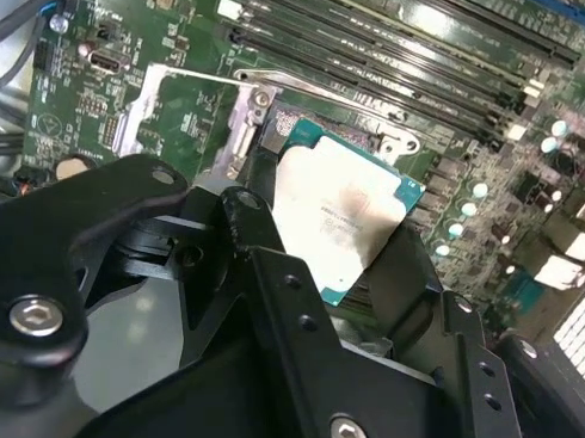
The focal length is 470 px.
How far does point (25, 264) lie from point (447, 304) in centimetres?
9.1

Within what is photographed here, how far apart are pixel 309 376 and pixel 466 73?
8.29 inches

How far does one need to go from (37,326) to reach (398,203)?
0.357ft

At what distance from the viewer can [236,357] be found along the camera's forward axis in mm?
75

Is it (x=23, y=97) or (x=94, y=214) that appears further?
(x=23, y=97)

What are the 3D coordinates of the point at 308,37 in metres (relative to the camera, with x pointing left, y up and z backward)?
(-0.008, 0.087, -0.227)

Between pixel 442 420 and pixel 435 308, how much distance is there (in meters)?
0.04

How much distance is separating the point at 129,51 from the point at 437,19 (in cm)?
14.9

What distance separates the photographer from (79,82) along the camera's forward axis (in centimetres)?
23.7

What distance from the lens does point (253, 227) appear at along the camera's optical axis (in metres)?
0.10

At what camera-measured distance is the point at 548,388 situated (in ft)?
0.33

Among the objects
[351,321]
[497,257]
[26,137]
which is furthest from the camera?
[351,321]

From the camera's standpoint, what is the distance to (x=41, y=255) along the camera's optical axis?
7.1cm

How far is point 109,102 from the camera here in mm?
242

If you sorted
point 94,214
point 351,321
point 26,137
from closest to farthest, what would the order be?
point 94,214, point 26,137, point 351,321

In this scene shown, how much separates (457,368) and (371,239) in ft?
0.21

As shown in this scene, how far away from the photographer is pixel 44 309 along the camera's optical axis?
6.3 centimetres

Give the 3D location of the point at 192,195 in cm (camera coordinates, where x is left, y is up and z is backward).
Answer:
(2.4, 0.6, -11.5)

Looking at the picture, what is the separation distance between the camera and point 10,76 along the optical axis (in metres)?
0.25

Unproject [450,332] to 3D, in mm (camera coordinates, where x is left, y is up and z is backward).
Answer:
(-35, -25, -104)

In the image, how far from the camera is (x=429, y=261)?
0.439ft

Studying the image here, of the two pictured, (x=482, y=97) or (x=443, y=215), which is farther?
(x=443, y=215)

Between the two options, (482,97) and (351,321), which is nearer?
(482,97)
